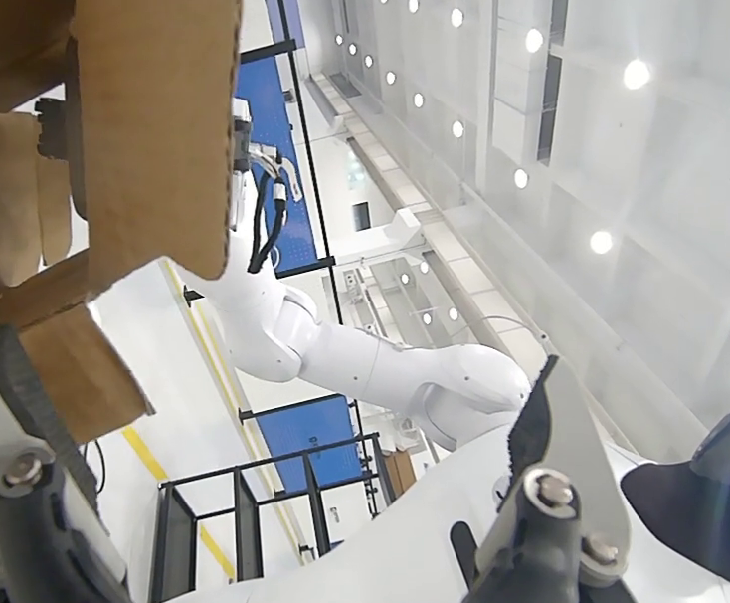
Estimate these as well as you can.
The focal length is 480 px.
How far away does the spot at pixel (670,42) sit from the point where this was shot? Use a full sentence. The spot at pixel (670,42) is at a depth of 3453 mm.
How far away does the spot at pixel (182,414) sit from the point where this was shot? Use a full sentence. The spot at pixel (182,414) is at a depth of 2705 mm.
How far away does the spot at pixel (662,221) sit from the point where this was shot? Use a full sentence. The spot at pixel (662,221) is at a depth of 3880 mm.
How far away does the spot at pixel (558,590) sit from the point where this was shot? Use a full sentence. The spot at pixel (558,590) is at a depth of 66 mm.
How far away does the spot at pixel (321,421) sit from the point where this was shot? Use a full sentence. The spot at pixel (321,421) is at a depth of 3792 mm.
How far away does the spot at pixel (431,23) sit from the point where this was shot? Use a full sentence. The spot at pixel (431,23) is at a depth of 5759 mm.
